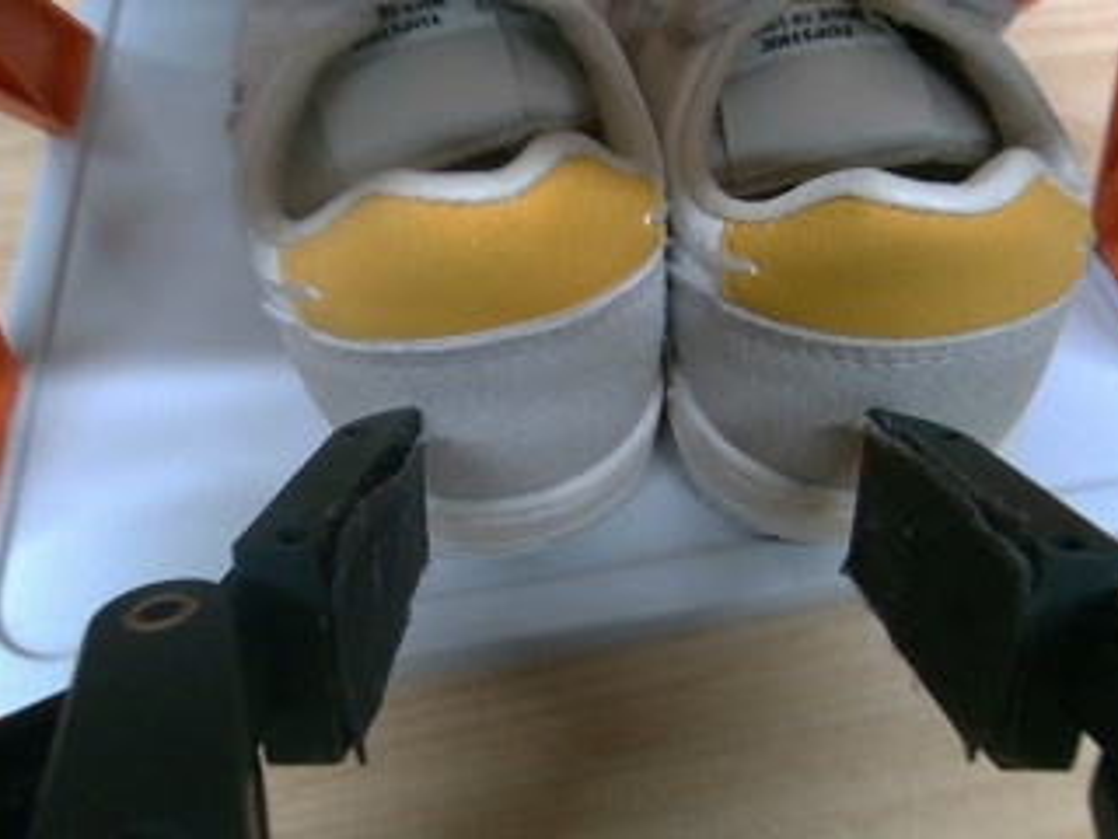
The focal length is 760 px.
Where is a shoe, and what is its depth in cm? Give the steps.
Location: (441, 138)
Edges: (263, 277), (662, 277)
Apparent size = 662 - 263 = 399 px
Physical size ≈ 5.6 cm
Distance from the camera = focal length × physical size / apparent size = 760 × 5.6 / 399 = 10.7 cm
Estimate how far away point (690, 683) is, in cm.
13.5
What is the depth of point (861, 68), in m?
0.113
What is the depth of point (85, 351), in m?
0.156
